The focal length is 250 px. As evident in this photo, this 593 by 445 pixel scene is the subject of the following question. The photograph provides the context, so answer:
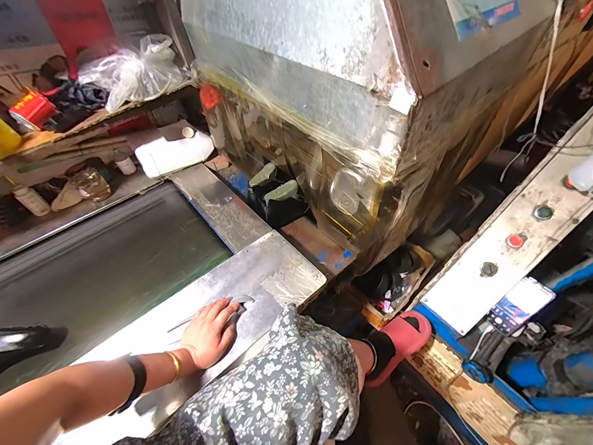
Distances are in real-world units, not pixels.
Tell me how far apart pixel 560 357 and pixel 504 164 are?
41.07 inches

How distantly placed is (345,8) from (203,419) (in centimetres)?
63.1

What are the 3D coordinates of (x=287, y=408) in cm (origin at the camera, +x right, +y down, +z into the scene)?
(-1.2, 25.7, 34.6)

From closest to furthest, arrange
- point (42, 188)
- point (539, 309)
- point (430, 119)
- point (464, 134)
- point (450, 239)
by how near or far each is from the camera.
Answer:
point (430, 119) → point (464, 134) → point (539, 309) → point (42, 188) → point (450, 239)

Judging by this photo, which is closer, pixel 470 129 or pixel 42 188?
pixel 470 129

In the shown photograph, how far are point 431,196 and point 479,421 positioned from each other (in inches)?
28.11

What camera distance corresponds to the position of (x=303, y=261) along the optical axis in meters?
0.668

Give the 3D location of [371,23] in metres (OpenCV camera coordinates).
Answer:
(0.105, -0.279, 0.351)

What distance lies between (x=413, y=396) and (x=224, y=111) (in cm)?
140.0

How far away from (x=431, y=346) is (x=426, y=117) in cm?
70.1

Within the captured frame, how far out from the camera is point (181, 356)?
484 millimetres

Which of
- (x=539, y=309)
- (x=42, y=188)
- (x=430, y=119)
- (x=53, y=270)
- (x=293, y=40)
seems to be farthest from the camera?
(x=42, y=188)

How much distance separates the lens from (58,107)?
0.673 metres

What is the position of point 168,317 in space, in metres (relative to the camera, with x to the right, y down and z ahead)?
(-0.298, 0.220, 0.584)

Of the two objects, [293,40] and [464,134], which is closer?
[293,40]

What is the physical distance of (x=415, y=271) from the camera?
108.7 cm

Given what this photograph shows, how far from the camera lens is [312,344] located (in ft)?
1.320

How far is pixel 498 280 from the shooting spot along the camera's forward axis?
63.4cm

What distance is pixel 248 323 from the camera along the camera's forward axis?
57.1cm

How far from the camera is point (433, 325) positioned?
2.322ft

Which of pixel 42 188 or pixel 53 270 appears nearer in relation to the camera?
pixel 53 270

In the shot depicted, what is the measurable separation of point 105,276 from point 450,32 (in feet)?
3.065

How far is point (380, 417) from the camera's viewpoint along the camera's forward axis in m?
0.892
